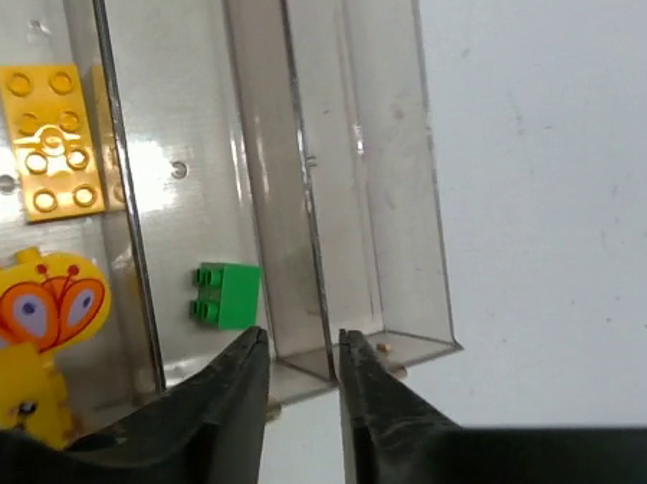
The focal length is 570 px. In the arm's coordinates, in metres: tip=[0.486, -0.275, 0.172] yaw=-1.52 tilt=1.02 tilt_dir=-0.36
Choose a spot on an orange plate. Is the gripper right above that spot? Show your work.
Orange plate: pixel (46, 142)
Going straight down, the gripper lands at: (145, 315)
Error right in the picture ~ -0.048 m
Error up in the picture ~ 0.075 m
Picture right, in the arm's axes = (cos(yaw), sin(yaw)) = (cos(-1.52), sin(-1.52)) = (0.051, -0.999)
Picture up, in the arm's axes = (-sin(yaw), cos(yaw)) = (0.999, 0.051)
Move = error right * picture right + error up * picture up = -0.048 * (0.051, -0.999) + 0.075 * (0.999, 0.051) = (0.072, 0.052) m
New position = tip + move = (0.486, -0.275) + (0.072, 0.052) = (0.558, -0.223) m
Length of the move = sqrt(0.072**2 + 0.052**2) = 0.089 m
Lined up (within 0.02 m)? 0.089 >= 0.02, so no
